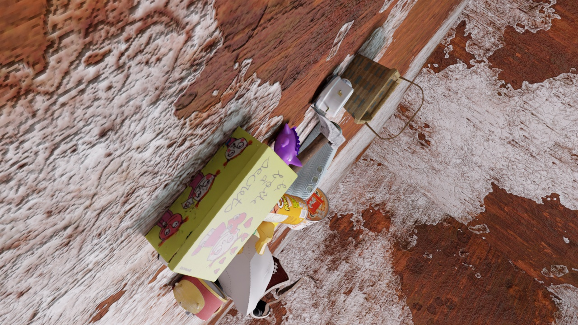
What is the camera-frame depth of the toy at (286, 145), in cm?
83.0
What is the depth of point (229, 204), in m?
0.60
